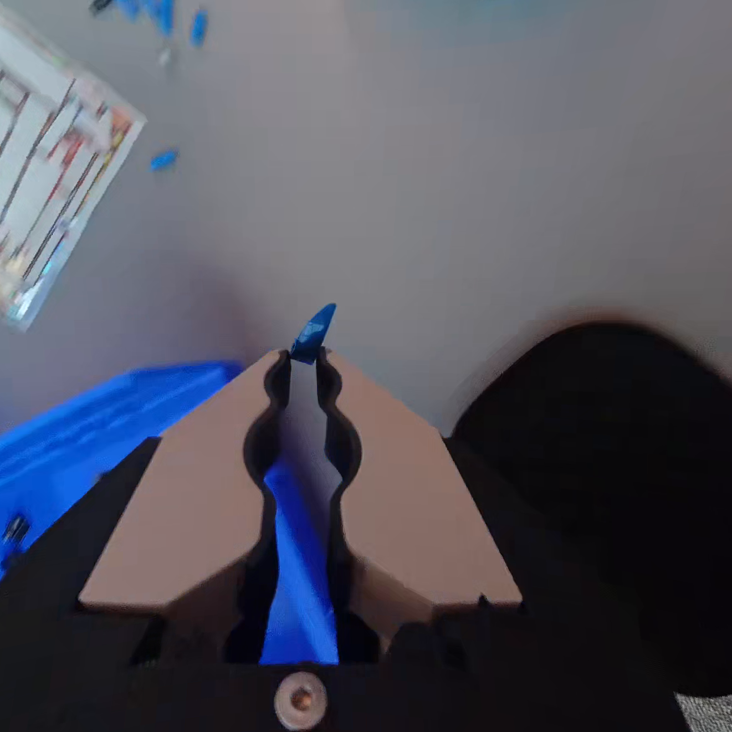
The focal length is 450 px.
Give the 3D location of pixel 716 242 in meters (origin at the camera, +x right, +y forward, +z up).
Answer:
(0.159, 0.240, 0.055)

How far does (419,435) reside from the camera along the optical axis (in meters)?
0.098

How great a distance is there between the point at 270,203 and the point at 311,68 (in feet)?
0.244

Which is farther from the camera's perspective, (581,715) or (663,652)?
(663,652)

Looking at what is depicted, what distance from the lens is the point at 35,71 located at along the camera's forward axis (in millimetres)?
281

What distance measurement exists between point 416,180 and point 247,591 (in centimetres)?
23.5

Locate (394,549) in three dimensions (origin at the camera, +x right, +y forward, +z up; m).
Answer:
(0.004, 0.071, -0.030)

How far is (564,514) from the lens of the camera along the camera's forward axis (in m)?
0.239

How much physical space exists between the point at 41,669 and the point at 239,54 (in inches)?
12.15

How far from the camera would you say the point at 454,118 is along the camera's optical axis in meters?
0.252

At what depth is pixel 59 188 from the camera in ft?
0.926

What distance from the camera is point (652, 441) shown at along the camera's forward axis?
233mm

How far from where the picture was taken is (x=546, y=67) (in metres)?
0.245

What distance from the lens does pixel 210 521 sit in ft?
0.235

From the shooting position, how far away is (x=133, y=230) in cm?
27.8

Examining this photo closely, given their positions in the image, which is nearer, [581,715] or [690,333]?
[581,715]

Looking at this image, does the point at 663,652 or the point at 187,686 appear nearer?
the point at 187,686

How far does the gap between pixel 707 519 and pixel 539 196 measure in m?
0.174

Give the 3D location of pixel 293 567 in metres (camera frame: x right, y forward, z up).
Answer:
(-0.039, 0.218, -0.104)

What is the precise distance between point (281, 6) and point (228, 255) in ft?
0.451

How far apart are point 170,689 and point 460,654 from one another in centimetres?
3.8
